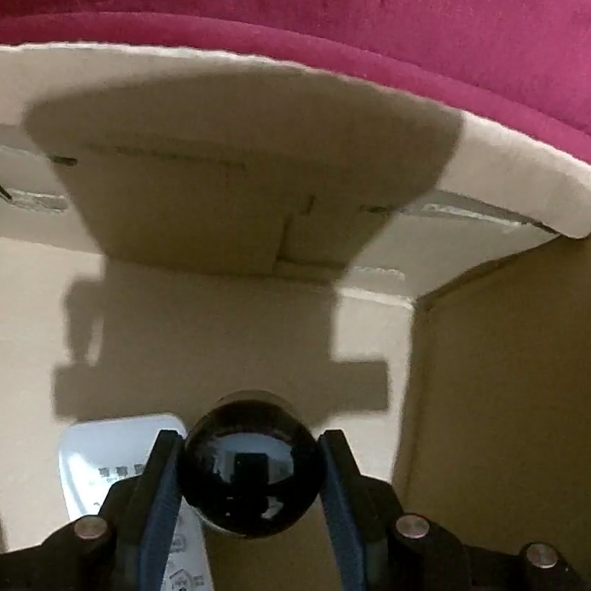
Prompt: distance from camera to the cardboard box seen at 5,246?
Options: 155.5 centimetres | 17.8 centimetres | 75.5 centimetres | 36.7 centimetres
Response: 17.8 centimetres

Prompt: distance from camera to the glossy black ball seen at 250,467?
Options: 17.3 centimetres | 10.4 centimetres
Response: 10.4 centimetres

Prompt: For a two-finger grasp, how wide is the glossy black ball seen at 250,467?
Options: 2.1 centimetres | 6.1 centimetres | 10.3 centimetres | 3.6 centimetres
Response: 3.6 centimetres

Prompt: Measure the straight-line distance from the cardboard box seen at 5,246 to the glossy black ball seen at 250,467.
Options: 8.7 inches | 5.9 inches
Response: 5.9 inches

